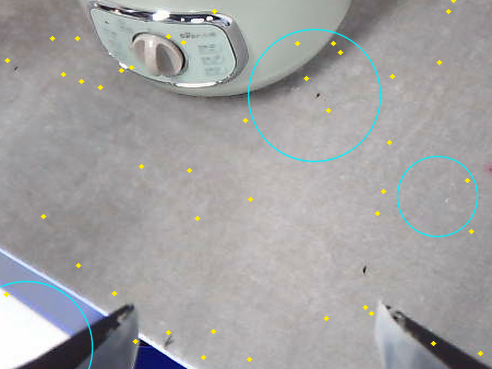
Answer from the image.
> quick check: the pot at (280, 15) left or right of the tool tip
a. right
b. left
a. right
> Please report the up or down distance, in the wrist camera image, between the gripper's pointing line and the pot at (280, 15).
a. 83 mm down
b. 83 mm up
b. 83 mm up
